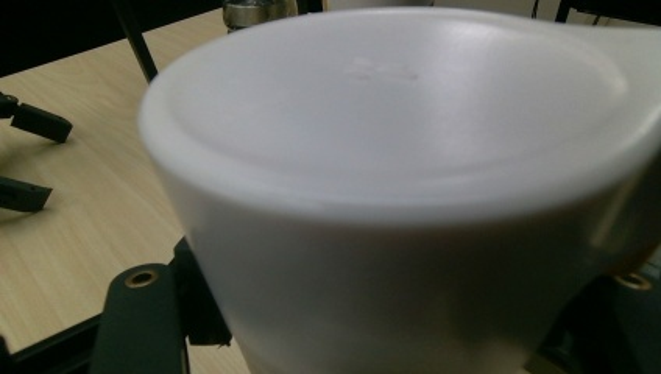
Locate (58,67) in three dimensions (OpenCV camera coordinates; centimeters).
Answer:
(-37.5, -16.5, 46.5)

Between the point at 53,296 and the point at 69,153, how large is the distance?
0.168 metres

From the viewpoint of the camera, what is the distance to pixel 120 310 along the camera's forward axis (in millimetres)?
62

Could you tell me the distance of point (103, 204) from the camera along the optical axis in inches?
10.95

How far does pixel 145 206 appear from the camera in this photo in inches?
10.84

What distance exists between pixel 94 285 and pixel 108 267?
0.014m

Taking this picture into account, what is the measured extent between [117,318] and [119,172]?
0.962 feet

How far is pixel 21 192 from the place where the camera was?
0.847 feet

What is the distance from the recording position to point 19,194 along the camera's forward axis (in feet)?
0.848

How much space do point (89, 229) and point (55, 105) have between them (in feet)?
0.755

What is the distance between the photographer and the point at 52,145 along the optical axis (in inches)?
13.30

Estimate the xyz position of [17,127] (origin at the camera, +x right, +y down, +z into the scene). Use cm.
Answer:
(-30.2, -5.8, 32.6)

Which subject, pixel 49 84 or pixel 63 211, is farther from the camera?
pixel 49 84

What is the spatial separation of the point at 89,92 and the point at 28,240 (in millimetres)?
233

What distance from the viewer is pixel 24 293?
22.2 cm

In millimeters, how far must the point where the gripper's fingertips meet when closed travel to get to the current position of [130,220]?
226

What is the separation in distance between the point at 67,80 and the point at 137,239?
325 millimetres

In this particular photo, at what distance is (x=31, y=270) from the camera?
0.235 m

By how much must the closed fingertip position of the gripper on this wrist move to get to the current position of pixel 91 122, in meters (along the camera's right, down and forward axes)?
(-0.269, -0.077, 0.254)

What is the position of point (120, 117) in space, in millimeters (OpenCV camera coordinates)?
(-231, -77, 373)

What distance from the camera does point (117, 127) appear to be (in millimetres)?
359

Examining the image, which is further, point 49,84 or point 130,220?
point 49,84
